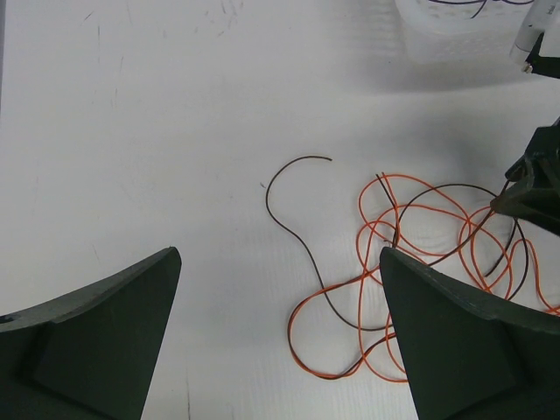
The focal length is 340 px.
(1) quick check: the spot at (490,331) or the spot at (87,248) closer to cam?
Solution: The spot at (490,331).
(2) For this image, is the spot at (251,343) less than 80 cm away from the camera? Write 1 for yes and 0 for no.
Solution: 1
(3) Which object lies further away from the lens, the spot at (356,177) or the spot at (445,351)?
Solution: The spot at (356,177).
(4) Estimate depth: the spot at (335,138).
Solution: 34.3 cm.
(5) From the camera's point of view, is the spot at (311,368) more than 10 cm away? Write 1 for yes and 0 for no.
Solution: 1
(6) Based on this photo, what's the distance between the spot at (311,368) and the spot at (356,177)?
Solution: 18.5 cm.
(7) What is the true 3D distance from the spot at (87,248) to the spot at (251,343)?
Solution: 19.5 cm.
